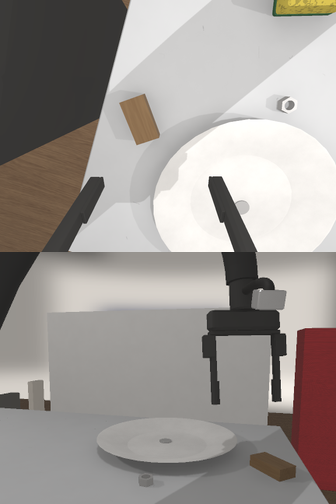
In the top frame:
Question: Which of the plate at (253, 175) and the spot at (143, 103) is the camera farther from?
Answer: The plate at (253, 175)

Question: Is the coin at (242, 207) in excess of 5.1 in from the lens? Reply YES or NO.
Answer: YES

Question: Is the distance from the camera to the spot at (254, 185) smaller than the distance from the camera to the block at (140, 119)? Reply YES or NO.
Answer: NO

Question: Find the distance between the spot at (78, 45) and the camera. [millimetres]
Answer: 593 mm

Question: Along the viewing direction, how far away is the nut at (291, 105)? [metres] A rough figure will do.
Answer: 0.23 m

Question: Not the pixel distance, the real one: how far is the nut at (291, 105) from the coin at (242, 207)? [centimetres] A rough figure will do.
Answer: 17 cm

